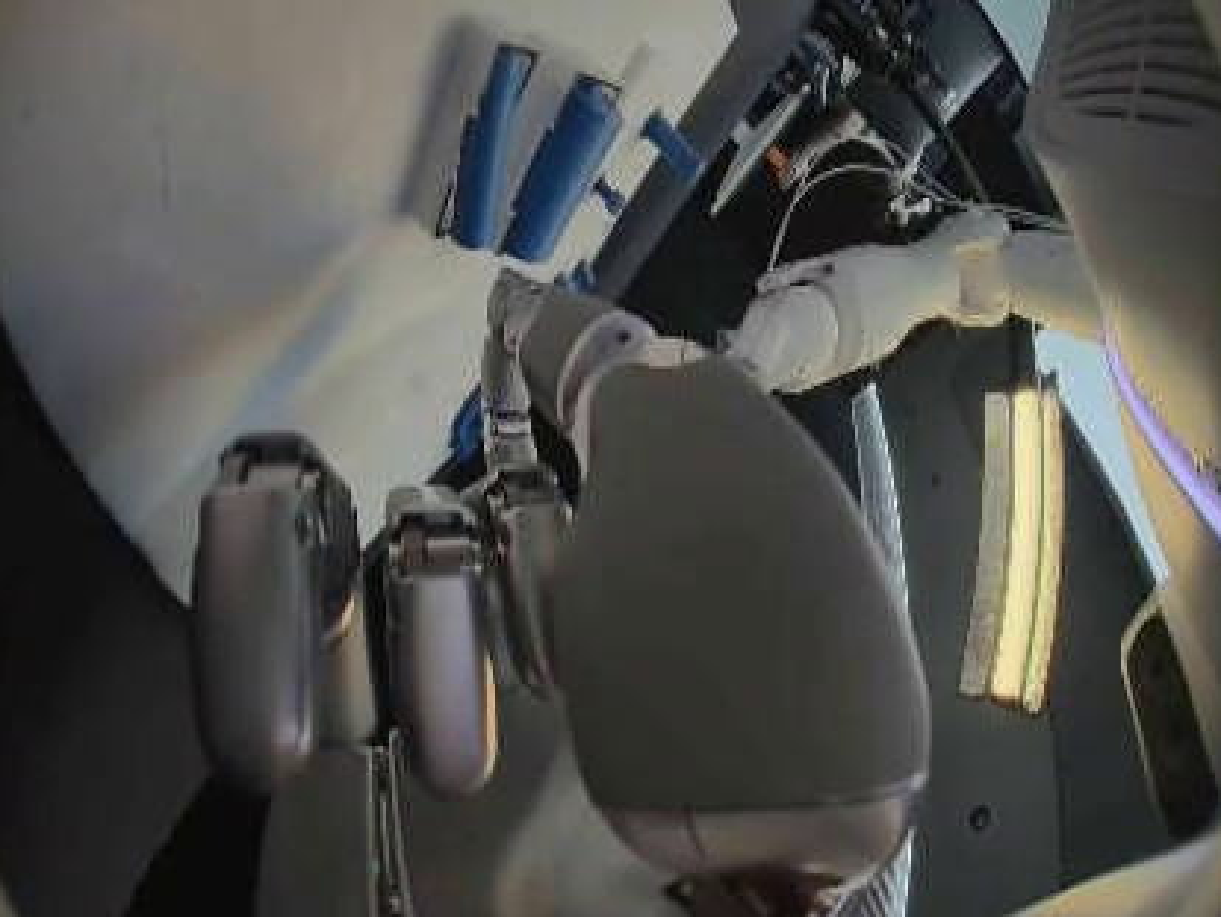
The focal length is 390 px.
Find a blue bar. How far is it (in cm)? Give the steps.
Pixel: (485, 140)
Edge pixels: (468, 247), (507, 47)
Span in the image = √((507 - 468)² + (247 - 47)²) = 204 px
Real span ≈ 5.2 cm
Depth = focal length · real span / span in the image = 390 · 5.2 / 204 = 9.9 cm
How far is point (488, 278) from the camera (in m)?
0.204
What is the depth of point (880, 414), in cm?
238.3
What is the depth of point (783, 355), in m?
0.371
